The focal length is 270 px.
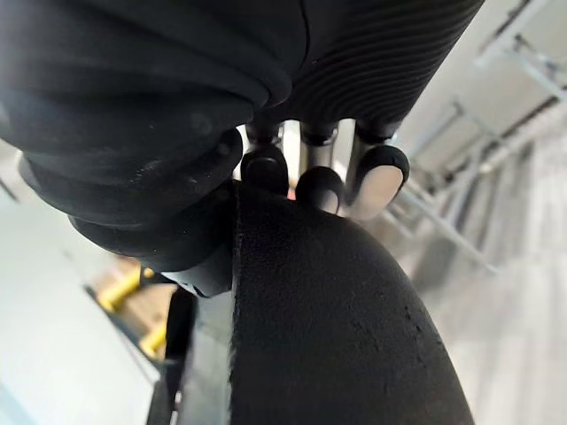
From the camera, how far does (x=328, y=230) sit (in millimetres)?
77

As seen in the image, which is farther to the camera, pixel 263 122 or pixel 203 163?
pixel 263 122

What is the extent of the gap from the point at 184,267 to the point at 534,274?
1.408 meters

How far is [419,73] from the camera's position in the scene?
7.4cm

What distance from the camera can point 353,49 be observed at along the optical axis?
0.066 meters

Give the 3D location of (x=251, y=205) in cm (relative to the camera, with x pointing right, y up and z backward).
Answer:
(-0.7, 0.6, -7.5)

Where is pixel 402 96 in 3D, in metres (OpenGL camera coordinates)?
(0.038, 0.040, -0.082)

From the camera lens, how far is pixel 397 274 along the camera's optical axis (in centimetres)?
7.7

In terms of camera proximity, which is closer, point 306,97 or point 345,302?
point 345,302

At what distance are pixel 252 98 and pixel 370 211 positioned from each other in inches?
2.99

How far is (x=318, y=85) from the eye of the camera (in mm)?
80

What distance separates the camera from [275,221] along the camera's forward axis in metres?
0.074

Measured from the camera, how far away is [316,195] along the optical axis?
0.363 ft

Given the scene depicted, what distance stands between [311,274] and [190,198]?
35 millimetres

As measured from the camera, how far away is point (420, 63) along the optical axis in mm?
70

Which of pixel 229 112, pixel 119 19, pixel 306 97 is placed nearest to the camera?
pixel 119 19

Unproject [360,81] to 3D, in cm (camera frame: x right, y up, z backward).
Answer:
(2.3, 4.2, -7.7)

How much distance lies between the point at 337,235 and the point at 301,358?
0.038m

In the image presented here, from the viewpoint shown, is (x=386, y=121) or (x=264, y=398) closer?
(x=264, y=398)

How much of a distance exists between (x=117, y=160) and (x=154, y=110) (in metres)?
0.012

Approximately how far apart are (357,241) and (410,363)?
0.033 meters

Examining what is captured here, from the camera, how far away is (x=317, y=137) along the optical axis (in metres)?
0.112

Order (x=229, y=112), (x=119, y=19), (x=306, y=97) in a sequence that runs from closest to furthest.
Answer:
(x=119, y=19) < (x=229, y=112) < (x=306, y=97)
